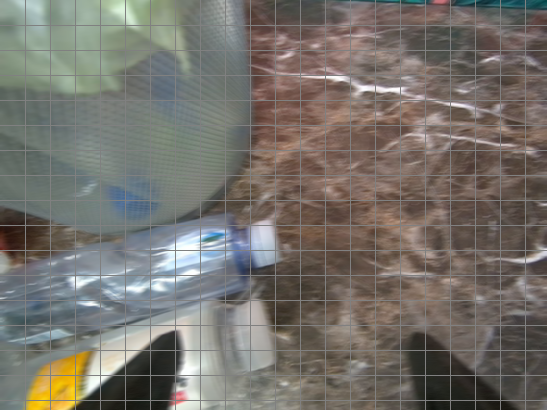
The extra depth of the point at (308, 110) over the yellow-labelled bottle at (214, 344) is 5 in.
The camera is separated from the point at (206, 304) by 6 in.
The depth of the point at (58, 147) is 4 in.
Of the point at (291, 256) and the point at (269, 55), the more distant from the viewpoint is the point at (269, 55).
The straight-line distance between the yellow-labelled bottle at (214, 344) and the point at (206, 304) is 1 in.
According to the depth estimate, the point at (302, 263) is 8 in from the camera.
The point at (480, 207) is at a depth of 8 in.
